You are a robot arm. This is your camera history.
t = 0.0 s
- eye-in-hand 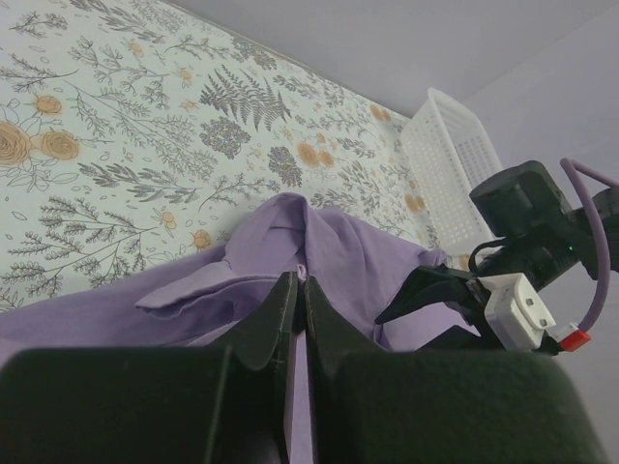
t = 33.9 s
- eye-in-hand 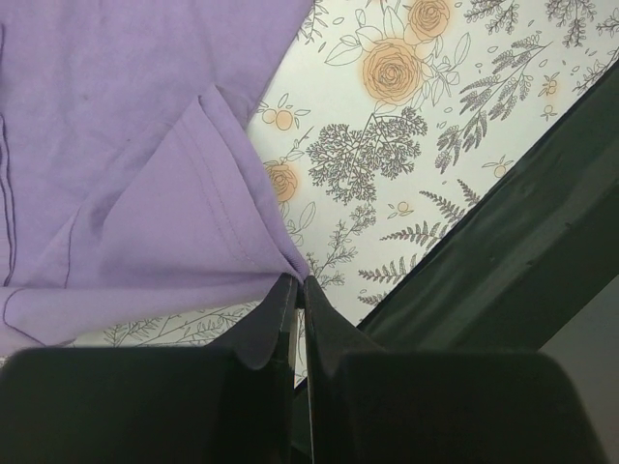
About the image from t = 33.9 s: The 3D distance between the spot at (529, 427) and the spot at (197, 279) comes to 21 cm.
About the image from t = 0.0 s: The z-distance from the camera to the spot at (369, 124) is 72 cm.
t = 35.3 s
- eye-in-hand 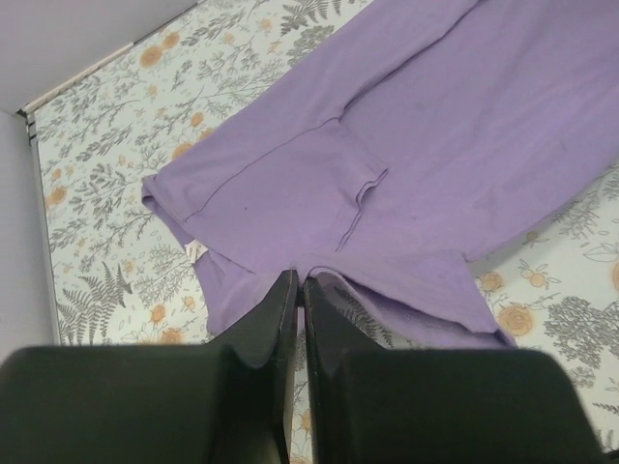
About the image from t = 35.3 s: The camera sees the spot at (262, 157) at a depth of 47 cm.
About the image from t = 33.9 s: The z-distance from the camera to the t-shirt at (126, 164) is 25 cm.
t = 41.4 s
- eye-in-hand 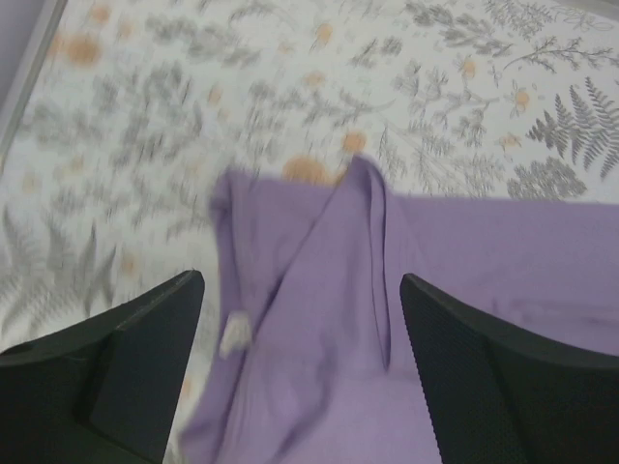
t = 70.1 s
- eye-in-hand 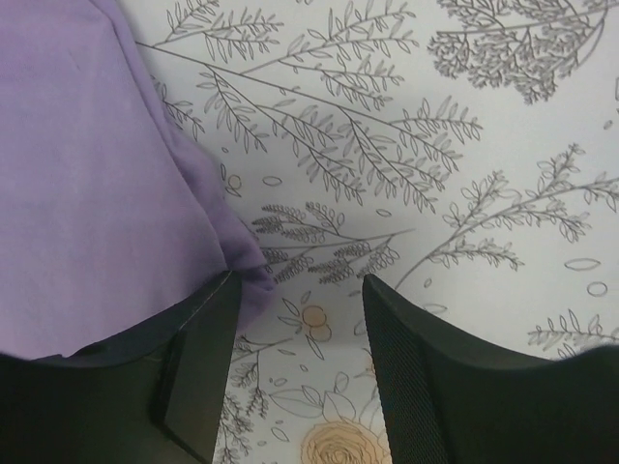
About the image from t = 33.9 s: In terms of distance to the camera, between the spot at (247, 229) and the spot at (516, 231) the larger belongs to the spot at (516, 231).
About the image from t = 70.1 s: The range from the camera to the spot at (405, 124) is 14 cm.
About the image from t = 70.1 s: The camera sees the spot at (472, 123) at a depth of 14 cm.
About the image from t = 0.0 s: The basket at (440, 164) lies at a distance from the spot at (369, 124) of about 15 cm.
